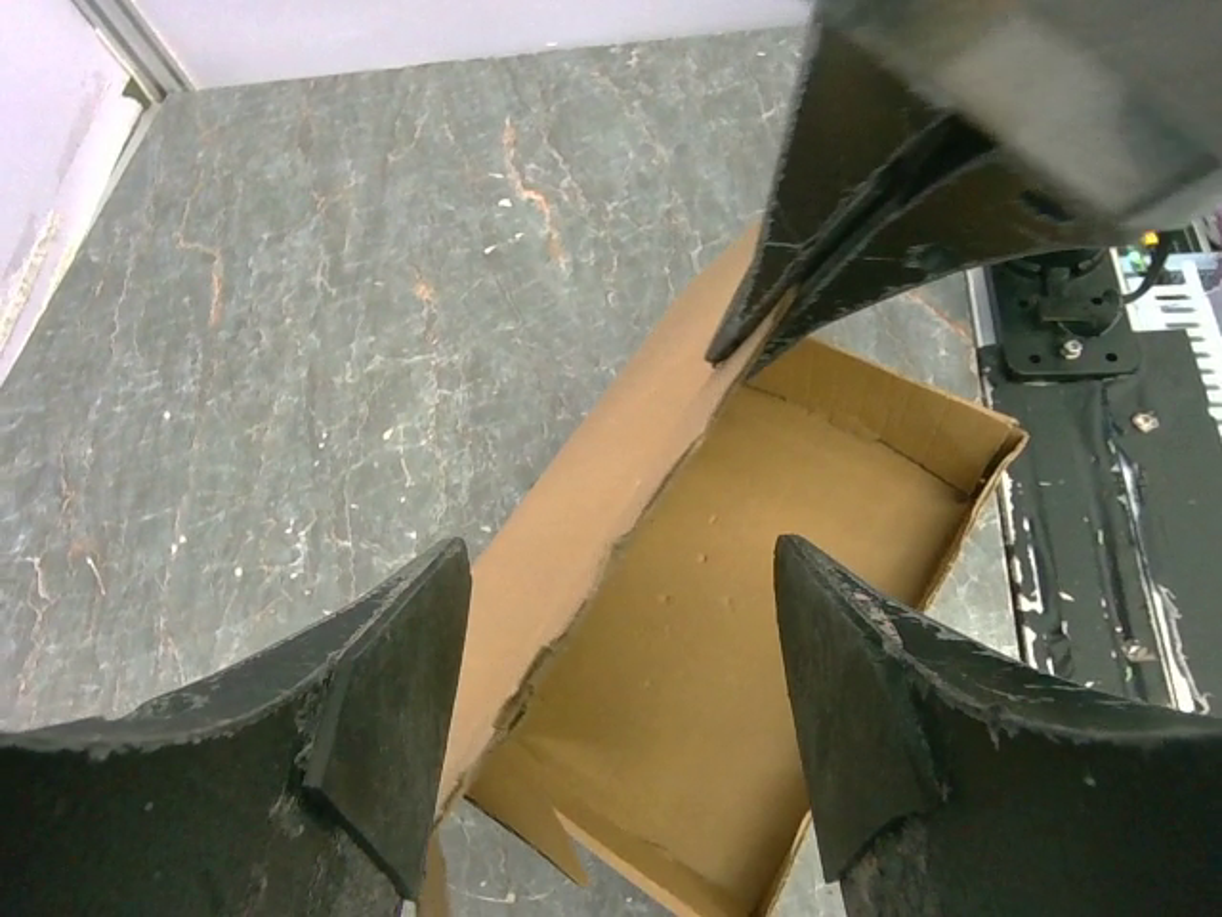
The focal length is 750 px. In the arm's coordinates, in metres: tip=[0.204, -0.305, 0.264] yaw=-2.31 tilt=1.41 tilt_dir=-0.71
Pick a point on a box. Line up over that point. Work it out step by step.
Box: pixel (625, 726)
Going straight down, the gripper lands at: (720, 747)
Offset right in the picture: about -0.046 m
Offset up in the picture: about 0.011 m
Picture right, in the arm's axes = (cos(yaw), sin(yaw)) = (cos(-2.31), sin(-2.31)) = (-0.674, -0.739)
Picture up, in the arm's axes = (-sin(yaw), cos(yaw)) = (0.739, -0.674)
Move = offset right * picture right + offset up * picture up = -0.046 * (-0.674, -0.739) + 0.011 * (0.739, -0.674) = (0.039, 0.027) m
Goal = tip + move = (0.204, -0.305) + (0.039, 0.027) = (0.243, -0.278) m
Distance to move = sqrt(0.039^2 + 0.027^2) = 0.047 m
Lined up before moving (within 0.02 m)? 0.047 >= 0.02, so no
